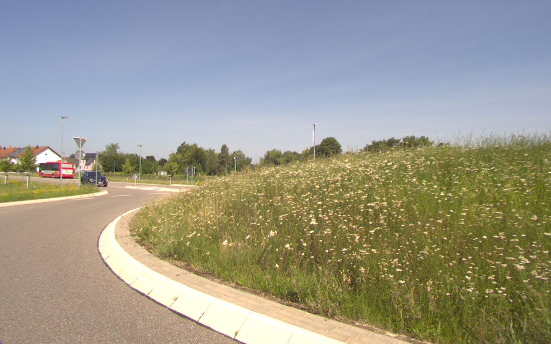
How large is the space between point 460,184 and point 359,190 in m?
1.78

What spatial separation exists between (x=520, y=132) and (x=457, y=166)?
3461 mm

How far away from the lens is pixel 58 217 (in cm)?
1090

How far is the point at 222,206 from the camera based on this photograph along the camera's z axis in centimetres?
753

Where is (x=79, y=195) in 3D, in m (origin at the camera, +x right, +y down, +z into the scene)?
(-11.81, 1.39, 20.79)

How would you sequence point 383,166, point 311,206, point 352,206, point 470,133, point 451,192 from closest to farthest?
point 451,192 < point 352,206 < point 311,206 < point 383,166 < point 470,133

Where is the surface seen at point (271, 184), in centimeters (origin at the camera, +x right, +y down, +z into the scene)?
(-9, 27, 811)

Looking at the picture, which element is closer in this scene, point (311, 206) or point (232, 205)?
point (311, 206)

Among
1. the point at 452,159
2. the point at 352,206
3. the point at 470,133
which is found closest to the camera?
the point at 352,206

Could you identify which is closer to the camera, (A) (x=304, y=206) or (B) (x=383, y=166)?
(A) (x=304, y=206)

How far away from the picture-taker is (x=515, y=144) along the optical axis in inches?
342

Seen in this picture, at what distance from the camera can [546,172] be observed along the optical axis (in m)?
5.84

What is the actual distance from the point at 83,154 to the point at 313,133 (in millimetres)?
21734

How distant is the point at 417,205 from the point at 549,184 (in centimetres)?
184

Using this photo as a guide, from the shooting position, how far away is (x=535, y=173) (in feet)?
17.8

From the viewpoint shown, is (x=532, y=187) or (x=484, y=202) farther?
(x=484, y=202)

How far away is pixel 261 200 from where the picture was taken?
612cm

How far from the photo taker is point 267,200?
6.28 meters

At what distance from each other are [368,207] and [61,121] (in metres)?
34.8

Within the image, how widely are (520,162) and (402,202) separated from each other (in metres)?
2.83

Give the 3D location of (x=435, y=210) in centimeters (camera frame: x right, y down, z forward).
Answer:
(225, 52, 508)

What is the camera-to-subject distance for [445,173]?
674 centimetres

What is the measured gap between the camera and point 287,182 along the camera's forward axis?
25.2 feet
